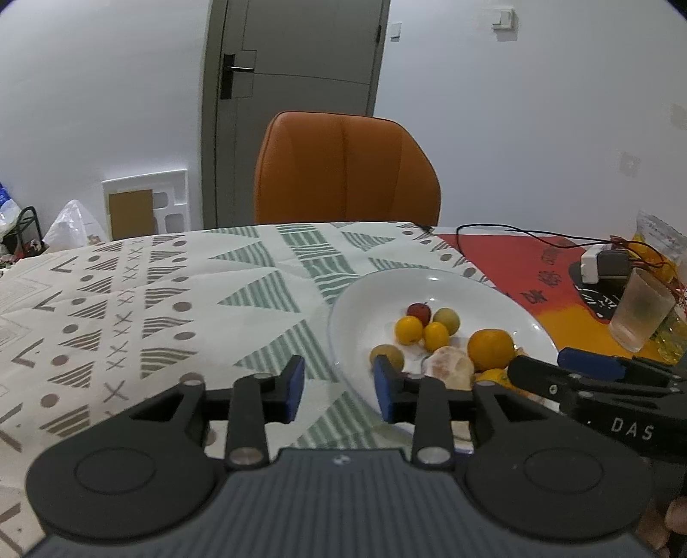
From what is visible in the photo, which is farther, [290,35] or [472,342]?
[290,35]

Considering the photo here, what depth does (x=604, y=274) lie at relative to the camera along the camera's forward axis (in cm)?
43.7

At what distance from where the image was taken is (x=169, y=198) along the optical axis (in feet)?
4.564

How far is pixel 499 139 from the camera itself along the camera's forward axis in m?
0.869

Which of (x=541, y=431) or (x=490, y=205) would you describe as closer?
(x=541, y=431)

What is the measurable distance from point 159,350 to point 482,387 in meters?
0.237

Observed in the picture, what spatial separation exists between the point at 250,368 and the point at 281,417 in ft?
0.484

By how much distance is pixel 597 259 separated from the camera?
17.32 inches

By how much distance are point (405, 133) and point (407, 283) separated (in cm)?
60.2

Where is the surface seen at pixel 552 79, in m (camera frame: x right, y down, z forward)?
(0.598, -0.586, 0.607)

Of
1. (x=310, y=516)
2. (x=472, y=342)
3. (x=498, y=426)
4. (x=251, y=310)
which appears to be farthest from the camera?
(x=251, y=310)

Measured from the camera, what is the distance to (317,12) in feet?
3.738

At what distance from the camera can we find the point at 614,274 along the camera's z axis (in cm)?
42.3

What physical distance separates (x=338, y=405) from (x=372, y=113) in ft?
5.591

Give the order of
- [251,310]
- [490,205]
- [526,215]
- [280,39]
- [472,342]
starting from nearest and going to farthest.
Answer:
[472,342], [251,310], [526,215], [490,205], [280,39]

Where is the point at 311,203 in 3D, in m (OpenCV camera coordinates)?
(-0.064, -0.181, 0.678)

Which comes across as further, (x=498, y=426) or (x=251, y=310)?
(x=251, y=310)

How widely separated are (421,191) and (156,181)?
4.158 feet

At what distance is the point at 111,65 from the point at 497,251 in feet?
5.584

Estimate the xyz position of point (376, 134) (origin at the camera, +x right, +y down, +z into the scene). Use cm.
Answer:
(8.8, -38.0, 73.2)

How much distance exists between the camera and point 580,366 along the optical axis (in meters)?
0.180

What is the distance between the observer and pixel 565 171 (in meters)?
0.671

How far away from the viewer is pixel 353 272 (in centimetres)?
36.9
